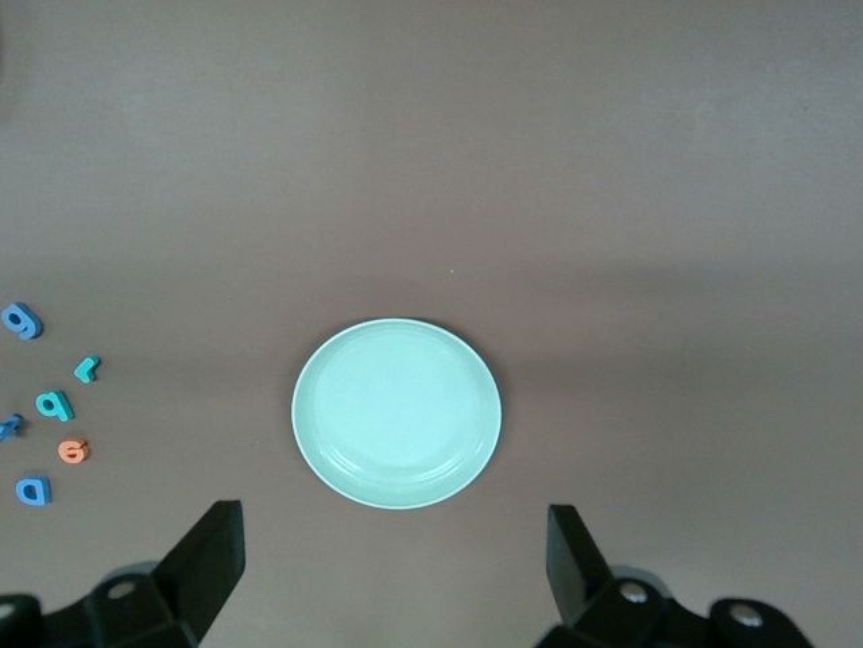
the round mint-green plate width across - 199 millimeters
